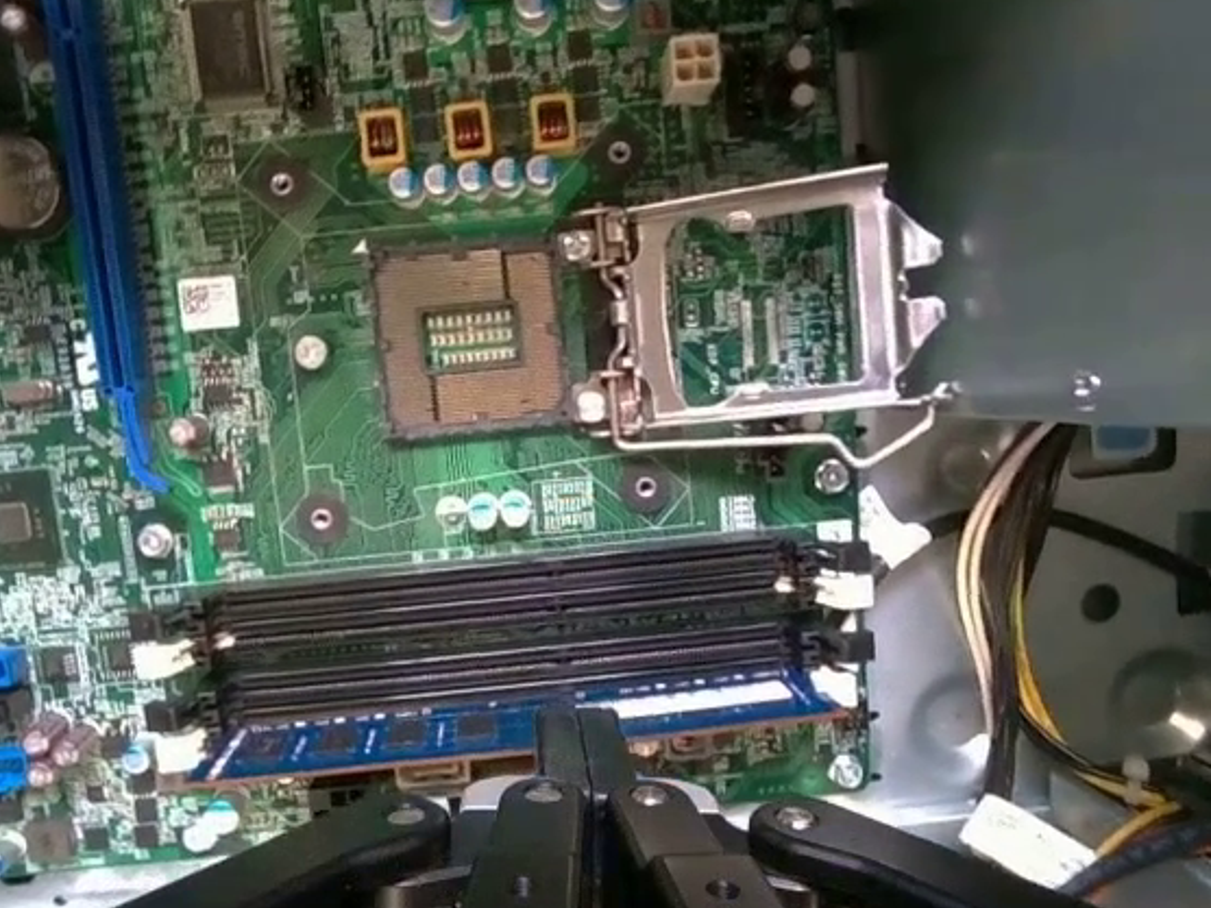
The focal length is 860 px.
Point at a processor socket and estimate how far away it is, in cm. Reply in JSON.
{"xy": [473, 338], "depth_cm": 19.4}
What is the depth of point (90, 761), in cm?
20.5
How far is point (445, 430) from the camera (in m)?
0.194
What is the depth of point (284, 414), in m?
0.196
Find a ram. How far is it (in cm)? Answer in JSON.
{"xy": [473, 734], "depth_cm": 18.5}
